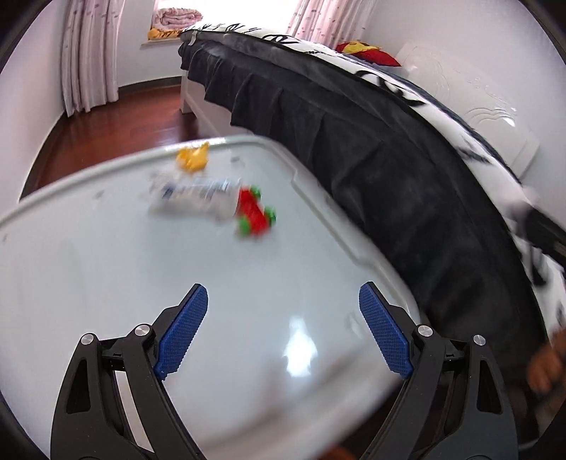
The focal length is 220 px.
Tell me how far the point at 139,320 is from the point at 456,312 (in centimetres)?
38.6

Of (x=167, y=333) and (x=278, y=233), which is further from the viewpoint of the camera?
(x=278, y=233)

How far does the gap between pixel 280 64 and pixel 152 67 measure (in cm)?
177.2

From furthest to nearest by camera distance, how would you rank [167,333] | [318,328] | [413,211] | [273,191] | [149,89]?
[149,89]
[273,191]
[413,211]
[318,328]
[167,333]

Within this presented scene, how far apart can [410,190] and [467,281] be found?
14.6 centimetres

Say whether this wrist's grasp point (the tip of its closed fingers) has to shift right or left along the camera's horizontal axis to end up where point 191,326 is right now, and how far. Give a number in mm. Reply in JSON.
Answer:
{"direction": "left", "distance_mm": 43}

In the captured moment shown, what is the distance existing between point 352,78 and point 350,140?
99 mm

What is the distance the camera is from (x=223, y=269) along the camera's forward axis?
0.225 meters

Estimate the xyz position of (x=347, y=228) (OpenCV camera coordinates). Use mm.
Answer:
(89, -1, 299)

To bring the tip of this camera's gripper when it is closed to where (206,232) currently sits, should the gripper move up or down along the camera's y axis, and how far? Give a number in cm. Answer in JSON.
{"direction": "up", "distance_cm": 3.1}

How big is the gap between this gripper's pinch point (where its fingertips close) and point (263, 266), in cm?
11.2

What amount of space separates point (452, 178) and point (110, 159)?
1.224 metres

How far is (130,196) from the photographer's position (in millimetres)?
243

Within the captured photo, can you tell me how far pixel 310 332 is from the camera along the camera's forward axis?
0.666 feet

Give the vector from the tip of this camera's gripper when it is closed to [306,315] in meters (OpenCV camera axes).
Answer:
(0.023, 0.056, 0.084)

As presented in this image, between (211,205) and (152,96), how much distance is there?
175.0cm

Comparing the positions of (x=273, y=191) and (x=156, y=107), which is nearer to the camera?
(x=273, y=191)

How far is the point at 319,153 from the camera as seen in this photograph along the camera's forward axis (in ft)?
1.124

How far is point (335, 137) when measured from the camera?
30.7cm

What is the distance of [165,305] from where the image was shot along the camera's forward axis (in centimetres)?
18.1

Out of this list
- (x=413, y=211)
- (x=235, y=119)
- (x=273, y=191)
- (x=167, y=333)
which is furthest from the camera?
(x=235, y=119)

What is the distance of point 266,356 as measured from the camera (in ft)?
0.584

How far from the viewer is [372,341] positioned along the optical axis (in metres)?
0.207

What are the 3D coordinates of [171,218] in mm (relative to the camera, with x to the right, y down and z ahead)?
(-141, -13, 244)

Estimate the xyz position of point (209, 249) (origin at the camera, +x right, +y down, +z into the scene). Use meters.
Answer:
(-0.085, 0.023, 0.234)

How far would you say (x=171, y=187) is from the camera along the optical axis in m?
0.220
